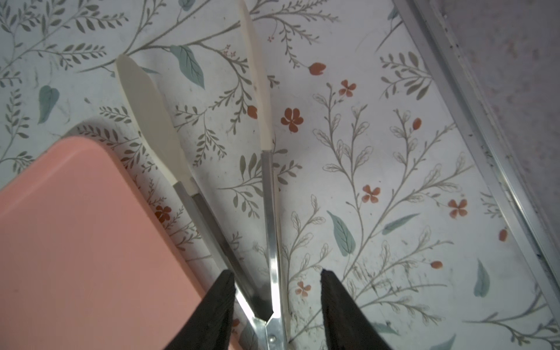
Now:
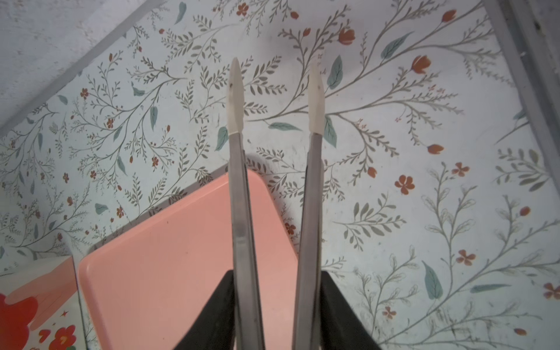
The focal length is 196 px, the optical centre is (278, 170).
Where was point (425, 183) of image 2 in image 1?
[314, 113]
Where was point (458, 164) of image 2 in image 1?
[344, 82]
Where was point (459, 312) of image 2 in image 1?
[376, 263]
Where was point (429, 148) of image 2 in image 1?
[310, 69]
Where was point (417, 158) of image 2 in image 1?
[300, 84]
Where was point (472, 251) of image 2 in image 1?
[376, 185]
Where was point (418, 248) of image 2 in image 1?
[320, 197]
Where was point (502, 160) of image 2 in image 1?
[385, 69]
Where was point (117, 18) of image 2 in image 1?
out of view
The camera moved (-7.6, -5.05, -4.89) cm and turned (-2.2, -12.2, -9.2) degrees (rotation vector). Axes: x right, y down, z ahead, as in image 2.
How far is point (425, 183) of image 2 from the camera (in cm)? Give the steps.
In image 1: (314, 113)
Lens distortion: small
Corrected for the turn = (314, 113) rotated by (2.2, 12.2, 9.2) degrees = (371, 111)
Parallax in y = 111 - 183 = -72 px
Pixels from centre = 111 - 170 = -59 px
Depth = (focal length · move down - pixels from centre · move ahead) / parallax = (196 · (-5.05) - (-59) · (-4.89)) / (-72) = (-989.8 - 288.51) / (-72) = -1278.31 / (-72) = 17.8 cm
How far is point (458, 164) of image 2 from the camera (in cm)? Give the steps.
In image 1: (344, 82)
Lens distortion: small
Corrected for the turn = (344, 82) rotated by (2.2, 12.2, 9.2) degrees = (413, 79)
Parallax in y = 79 - 164 = -85 px
Pixels from centre = 79 - 170 = -91 px
Depth = (focal length · move down - pixels from centre · move ahead) / parallax = (196 · (-5.05) - (-91) · (-4.89)) / (-85) = (-989.8 - 444.99) / (-85) = -1434.79 / (-85) = 16.9 cm
